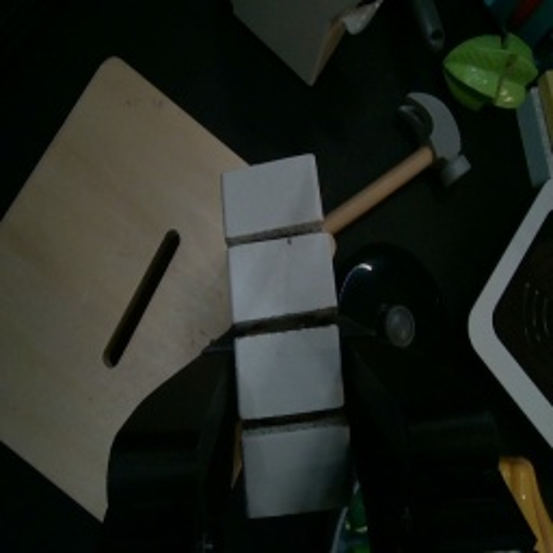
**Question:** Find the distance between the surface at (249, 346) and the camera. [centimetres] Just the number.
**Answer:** 10.9

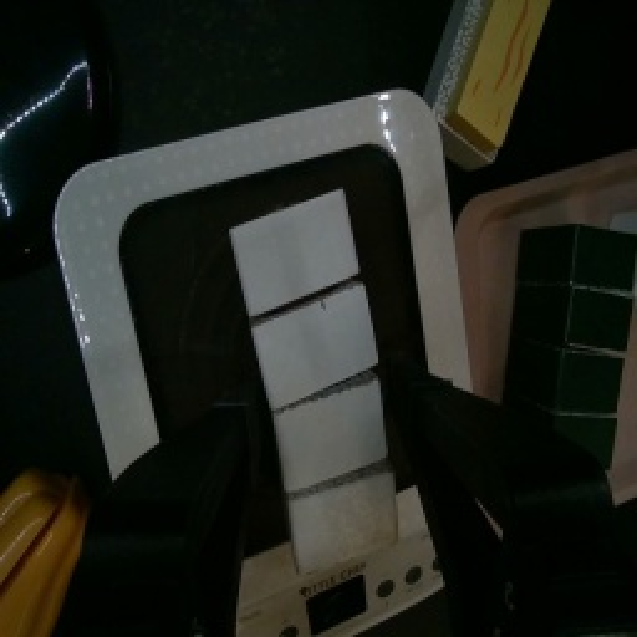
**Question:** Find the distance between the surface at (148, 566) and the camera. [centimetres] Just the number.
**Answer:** 6.8

